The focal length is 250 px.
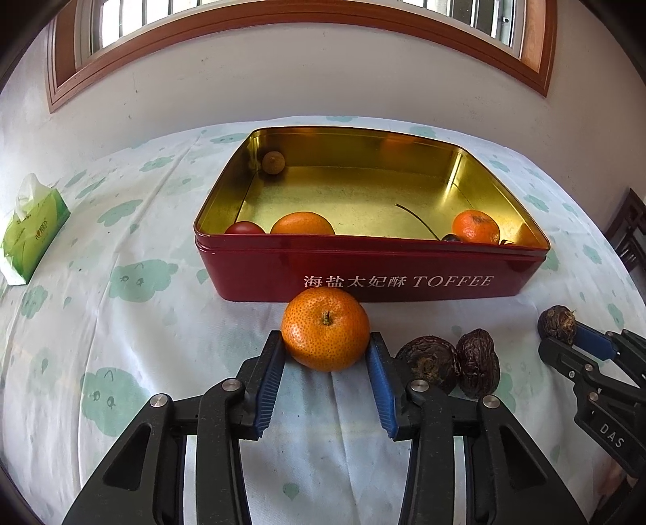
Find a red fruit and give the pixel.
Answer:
[244,228]

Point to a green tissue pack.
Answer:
[34,228]

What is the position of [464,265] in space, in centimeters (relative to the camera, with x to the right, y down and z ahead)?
(8.2, -0.5, 12.9)

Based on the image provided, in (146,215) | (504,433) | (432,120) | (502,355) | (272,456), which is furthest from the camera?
(432,120)

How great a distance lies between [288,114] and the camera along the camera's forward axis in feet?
1.60

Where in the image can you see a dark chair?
[630, 238]

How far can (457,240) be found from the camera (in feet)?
0.53

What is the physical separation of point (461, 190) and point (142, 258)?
33.0 cm

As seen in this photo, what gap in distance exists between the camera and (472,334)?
107 millimetres

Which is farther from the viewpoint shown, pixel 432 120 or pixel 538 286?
pixel 432 120

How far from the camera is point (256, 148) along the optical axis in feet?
0.75

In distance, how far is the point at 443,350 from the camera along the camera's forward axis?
4.11 inches

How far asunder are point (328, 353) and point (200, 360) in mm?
73

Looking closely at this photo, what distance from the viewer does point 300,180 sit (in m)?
0.24

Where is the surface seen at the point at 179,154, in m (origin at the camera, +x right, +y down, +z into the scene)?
(-0.221, -0.181, 0.300)

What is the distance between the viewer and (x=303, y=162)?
249mm

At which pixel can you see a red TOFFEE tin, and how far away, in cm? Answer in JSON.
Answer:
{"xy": [403, 278], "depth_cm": 13.6}

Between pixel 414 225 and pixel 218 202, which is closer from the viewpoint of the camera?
pixel 218 202

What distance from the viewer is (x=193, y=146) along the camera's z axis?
0.32 meters

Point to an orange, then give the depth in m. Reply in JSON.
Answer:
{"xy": [325, 328], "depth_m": 0.104}

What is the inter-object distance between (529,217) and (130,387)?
30.0 cm

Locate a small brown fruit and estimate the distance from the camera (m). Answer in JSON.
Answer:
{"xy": [273, 162], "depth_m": 0.232}
